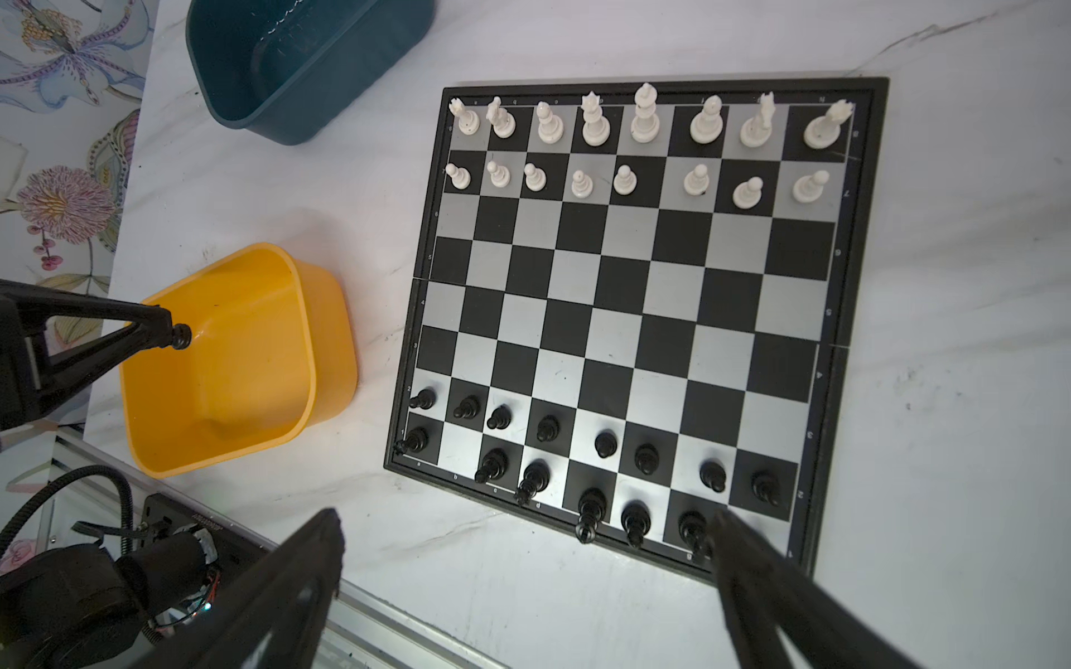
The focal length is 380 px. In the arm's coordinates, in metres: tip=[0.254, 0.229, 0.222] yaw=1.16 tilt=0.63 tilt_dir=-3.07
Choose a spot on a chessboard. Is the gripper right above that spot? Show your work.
Chessboard: pixel (626, 342)
Where the gripper would land: (601, 412)
Gap right in the picture ~ 0.020 m
Gap up in the picture ~ 0.048 m
Picture right, in the arm's axes = (cos(yaw), sin(yaw)) = (cos(1.16), sin(1.16)) = (0.399, 0.917)
Picture up, in the arm's axes = (-sin(yaw), cos(yaw)) = (-0.917, 0.399)
Move = gap right * picture right + gap up * picture up = 0.020 * (0.399, 0.917) + 0.048 * (-0.917, 0.399) = (-0.036, 0.037) m
Target = tip + move = (0.254, 0.229) + (-0.036, 0.037) = (0.218, 0.266) m
Distance to move = sqrt((-0.036)**2 + 0.037**2) = 0.052 m
Lined up (within 0.02 m)? 0.052 >= 0.02, so no
